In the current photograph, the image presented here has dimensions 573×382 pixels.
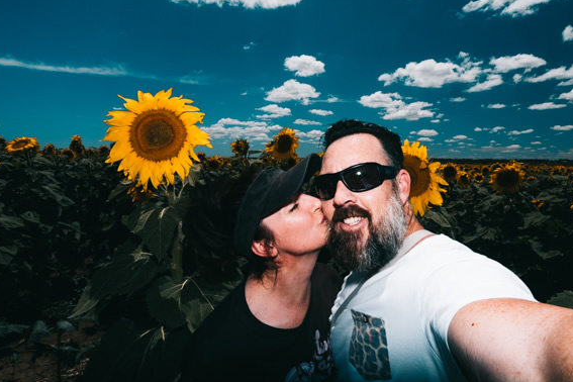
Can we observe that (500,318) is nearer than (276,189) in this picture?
Yes

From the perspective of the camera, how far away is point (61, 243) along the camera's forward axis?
7.96m

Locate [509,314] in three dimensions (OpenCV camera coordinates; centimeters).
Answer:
(71, 39, 85)

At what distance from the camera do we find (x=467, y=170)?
14.5m

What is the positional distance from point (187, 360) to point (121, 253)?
3.74 ft

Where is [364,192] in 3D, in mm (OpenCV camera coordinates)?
(578, 9, 2042)

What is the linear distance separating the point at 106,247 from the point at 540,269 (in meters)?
10.7

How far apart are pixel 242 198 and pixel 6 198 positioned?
25.6ft

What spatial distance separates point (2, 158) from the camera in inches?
430

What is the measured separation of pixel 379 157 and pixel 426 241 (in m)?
0.80

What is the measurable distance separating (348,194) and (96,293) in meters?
1.99

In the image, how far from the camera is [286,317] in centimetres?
208

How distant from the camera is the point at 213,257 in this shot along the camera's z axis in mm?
2369

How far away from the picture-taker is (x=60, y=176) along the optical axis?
9.96 m

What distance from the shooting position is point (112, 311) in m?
5.41

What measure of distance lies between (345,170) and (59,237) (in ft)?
27.2

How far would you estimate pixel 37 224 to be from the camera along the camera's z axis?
6.75 metres

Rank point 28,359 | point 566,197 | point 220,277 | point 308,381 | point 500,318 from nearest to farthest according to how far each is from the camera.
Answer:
point 500,318
point 308,381
point 220,277
point 28,359
point 566,197

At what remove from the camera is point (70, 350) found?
3.28 meters

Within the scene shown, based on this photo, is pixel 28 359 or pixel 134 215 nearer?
pixel 134 215

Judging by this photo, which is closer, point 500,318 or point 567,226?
point 500,318

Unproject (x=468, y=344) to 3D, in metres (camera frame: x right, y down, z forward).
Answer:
(0.61, 0.51, 0.92)

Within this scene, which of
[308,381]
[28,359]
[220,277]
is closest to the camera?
[308,381]
